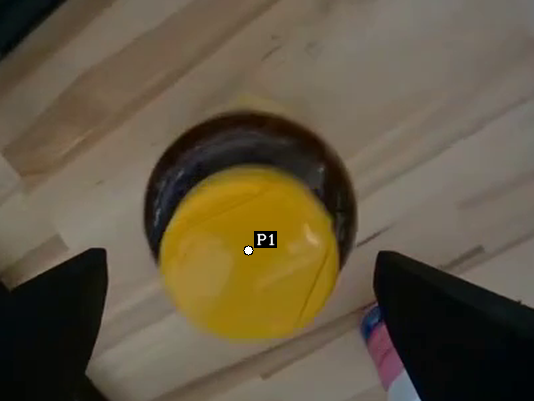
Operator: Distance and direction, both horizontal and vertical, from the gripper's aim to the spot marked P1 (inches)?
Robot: Left by 0.0 inches, then up by 0.3 inches.
